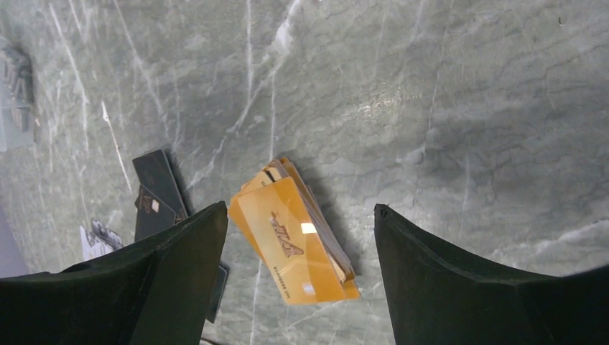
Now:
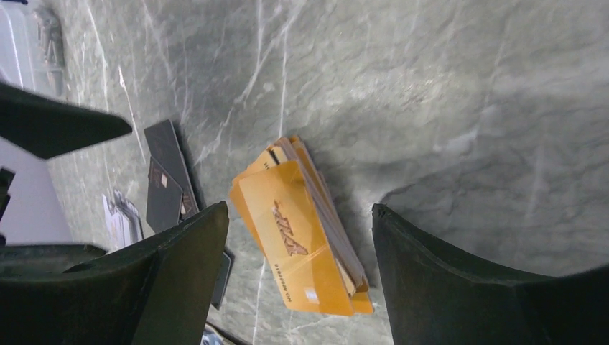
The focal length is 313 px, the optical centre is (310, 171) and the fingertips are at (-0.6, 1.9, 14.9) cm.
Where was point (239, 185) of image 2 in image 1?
[238, 202]
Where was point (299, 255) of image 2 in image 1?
[296, 256]
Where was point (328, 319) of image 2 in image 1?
[321, 310]
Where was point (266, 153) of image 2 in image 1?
[262, 173]
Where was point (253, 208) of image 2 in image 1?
[252, 220]
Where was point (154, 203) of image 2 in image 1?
[144, 228]
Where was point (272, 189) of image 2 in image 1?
[269, 202]
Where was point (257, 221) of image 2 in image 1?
[255, 231]
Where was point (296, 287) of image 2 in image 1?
[295, 283]
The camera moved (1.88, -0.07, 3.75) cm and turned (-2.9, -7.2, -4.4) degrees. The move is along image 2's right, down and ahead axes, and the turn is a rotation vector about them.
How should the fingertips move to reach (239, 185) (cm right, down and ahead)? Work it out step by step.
Same point in image 1: (238, 202)
Lens distortion: small
Without the rotation = (238, 202) rotated by (2.9, 7.2, 4.4) degrees = (277, 182)
Shift in x = 277 - 239 = 38 px
Pixels from centre = 277 - 310 = -33 px
Depth = (focal length · move right - pixels from centre · move ahead) / shift = (313 · 1.88 - (-33) · 3.75) / 38 = (588.44 - (-123.75)) / 38 = 712.19 / 38 = 18.7 cm
Right of the camera = (x - centre x) · depth / focal length = (239 - 310) · 18.7 / 313 = -4.2 cm
Down from the camera = (y - centre y) · depth / focal length = (185 - 171) · 18.7 / 313 = 0.8 cm
From the fingertips = (right, down, depth) - fingertips = (-4.2, 0.8, 18.7) - (-0.6, 1.9, 14.9) = (-3.6, -1.1, 3.8) cm
Would the fingertips close on that exact spot? no
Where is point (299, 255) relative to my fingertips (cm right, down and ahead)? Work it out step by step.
Same point in image 1: (296, 256)
Lens distortion: small
Without the rotation = (296, 256) rotated by (2.9, 7.2, 4.4) degrees = (329, 239)
Shift in x = 329 - 299 = 30 px
Pixels from centre = 329 - 310 = 19 px
Depth = (focal length · move right - pixels from centre · move ahead) / shift = (313 · 1.88 - 19 · 3.75) / 30 = (588.44 - 71.25) / 30 = 517.19 / 30 = 17.2 cm
Right of the camera = (x - centre x) · depth / focal length = (299 - 310) · 17.2 / 313 = -0.6 cm
Down from the camera = (y - centre y) · depth / focal length = (255 - 171) · 17.2 / 313 = 4.6 cm
From the fingertips = (right, down, depth) - fingertips = (-0.6, 4.6, 17.2) - (-0.6, 1.9, 14.9) = (0.0, 2.7, 2.3) cm
Would the fingertips close on that exact spot? no
